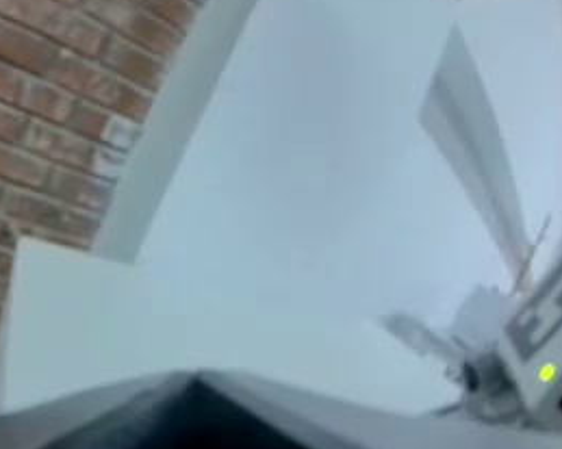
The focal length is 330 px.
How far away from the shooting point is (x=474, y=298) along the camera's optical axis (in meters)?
1.35

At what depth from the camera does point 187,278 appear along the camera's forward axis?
449 millimetres

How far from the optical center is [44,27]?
349mm

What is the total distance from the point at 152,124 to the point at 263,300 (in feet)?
1.14

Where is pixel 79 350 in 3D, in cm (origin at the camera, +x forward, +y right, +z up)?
(20.0, -14.2, -9.6)

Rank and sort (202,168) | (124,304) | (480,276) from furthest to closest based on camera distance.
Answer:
(480,276) > (202,168) > (124,304)

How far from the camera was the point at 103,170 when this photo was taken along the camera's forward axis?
0.49 metres

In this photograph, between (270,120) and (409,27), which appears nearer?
(270,120)

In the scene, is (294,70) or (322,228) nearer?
(294,70)

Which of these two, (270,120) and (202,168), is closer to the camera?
(202,168)

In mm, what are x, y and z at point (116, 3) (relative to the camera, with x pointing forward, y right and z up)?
(402, -238, 350)

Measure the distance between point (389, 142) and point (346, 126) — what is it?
130 millimetres

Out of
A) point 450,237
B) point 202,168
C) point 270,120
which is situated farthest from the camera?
point 450,237

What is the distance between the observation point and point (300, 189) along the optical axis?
51.9cm

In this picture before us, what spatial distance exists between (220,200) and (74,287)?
0.22 m

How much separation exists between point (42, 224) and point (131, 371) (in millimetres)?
392

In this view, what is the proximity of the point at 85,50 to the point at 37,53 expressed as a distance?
0.244 feet

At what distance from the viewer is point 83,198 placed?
486 mm

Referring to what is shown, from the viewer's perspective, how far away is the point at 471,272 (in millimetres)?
2015

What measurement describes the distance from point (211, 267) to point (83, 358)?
278 mm

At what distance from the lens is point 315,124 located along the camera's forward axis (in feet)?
1.61

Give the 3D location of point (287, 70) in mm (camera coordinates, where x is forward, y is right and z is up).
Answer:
(427, 16, 208)

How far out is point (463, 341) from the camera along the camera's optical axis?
1.33m
